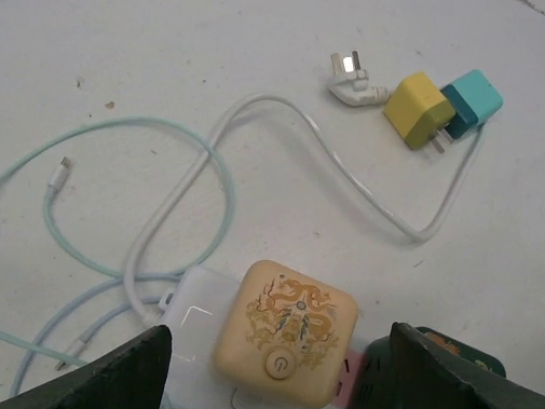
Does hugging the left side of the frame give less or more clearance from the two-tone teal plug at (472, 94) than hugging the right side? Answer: more
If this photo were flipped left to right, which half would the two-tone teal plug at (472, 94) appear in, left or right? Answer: left
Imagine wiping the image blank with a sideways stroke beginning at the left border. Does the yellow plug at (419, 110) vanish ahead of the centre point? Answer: no
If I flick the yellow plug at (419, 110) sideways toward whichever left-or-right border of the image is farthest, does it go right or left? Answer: left
